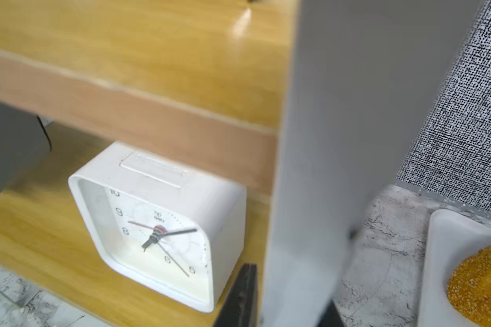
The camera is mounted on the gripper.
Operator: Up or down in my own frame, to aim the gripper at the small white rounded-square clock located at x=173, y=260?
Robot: down
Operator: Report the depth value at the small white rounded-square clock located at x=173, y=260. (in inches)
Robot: 6.6
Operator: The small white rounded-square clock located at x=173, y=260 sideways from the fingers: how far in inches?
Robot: left: 2.6
